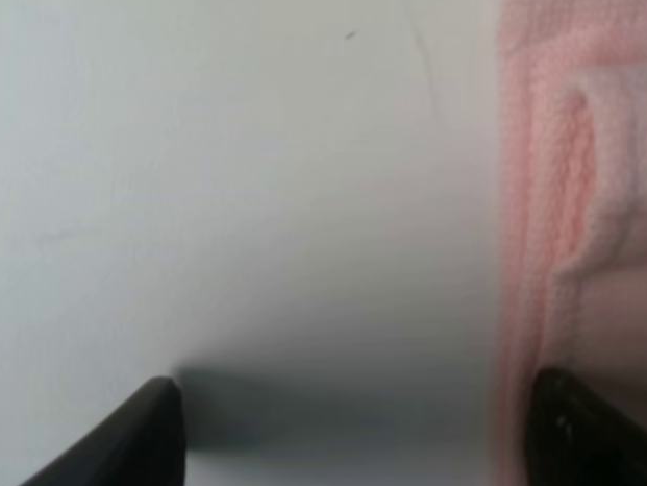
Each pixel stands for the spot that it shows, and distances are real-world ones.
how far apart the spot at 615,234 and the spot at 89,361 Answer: 9.3 cm
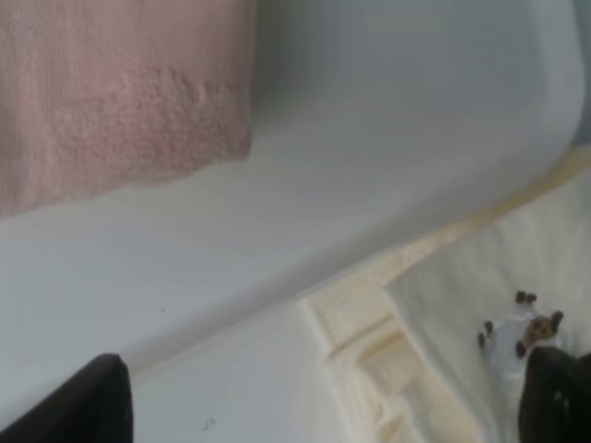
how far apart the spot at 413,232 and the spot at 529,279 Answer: 6.1 cm
